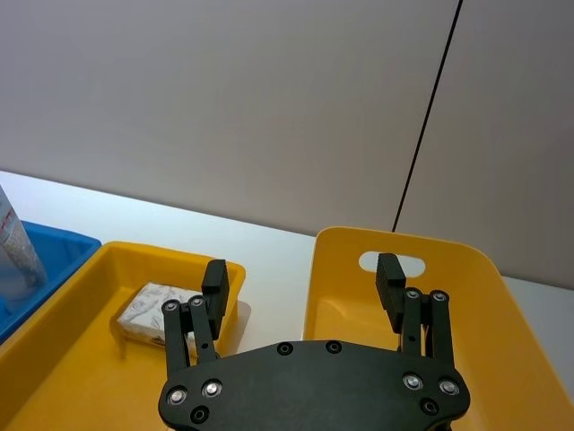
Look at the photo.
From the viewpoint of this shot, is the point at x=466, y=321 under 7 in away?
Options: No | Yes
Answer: No
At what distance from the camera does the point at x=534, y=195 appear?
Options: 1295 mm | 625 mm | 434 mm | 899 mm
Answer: 434 mm
